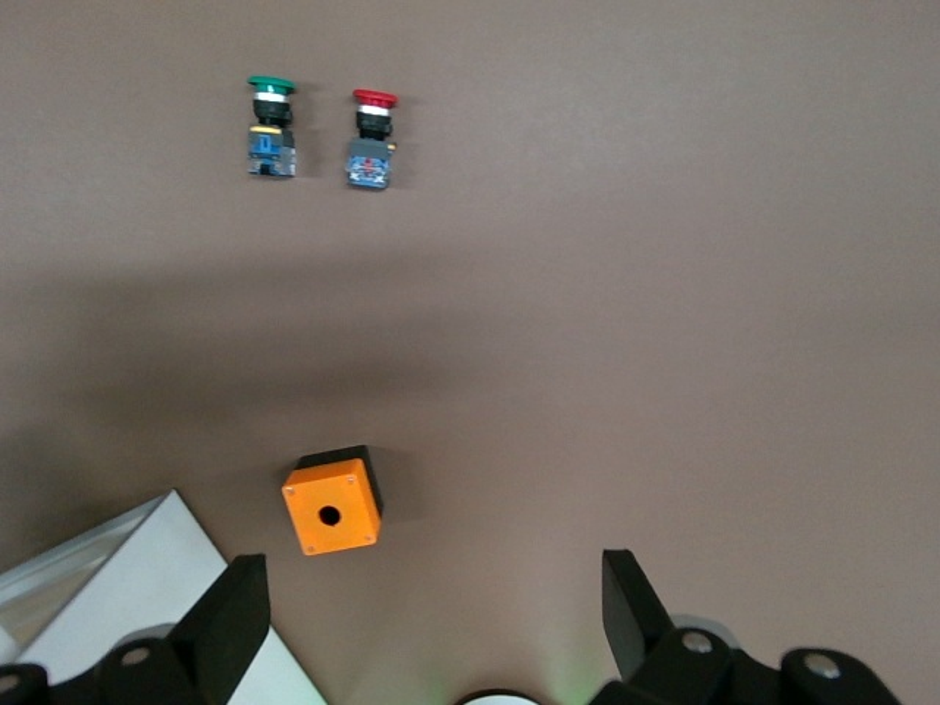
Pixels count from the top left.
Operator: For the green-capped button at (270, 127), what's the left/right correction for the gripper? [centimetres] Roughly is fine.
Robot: 15 cm left or so.
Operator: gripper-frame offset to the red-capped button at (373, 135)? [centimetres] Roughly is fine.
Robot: Shift 7 cm left, 21 cm up and 35 cm forward.
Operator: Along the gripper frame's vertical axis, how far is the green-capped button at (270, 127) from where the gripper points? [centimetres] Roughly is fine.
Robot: Move the gripper 21 cm up.
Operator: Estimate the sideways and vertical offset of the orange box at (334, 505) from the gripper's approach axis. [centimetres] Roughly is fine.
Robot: The alignment correction needed for the orange box at (334, 505) in the gripper frame is 12 cm left and 13 cm down.
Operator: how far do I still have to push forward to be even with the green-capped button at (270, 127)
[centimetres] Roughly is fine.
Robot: The green-capped button at (270, 127): 33 cm.
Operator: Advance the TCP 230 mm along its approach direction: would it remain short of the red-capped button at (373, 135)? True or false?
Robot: True.
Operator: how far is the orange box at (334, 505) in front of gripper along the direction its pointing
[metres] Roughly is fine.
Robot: Still 0.36 m.
